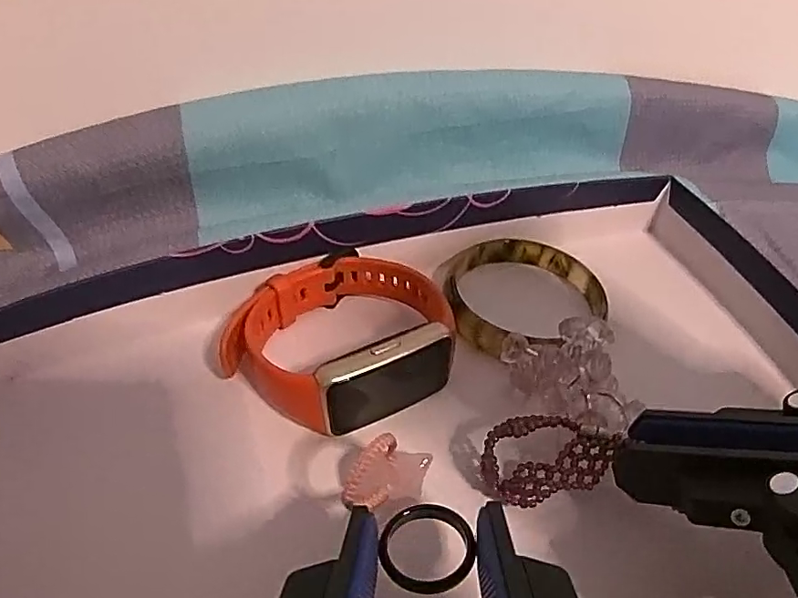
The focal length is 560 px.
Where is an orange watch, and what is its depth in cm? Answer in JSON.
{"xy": [385, 376], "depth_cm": 15.6}
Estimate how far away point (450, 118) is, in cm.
26.5
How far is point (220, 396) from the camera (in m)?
0.169
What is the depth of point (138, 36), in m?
0.191
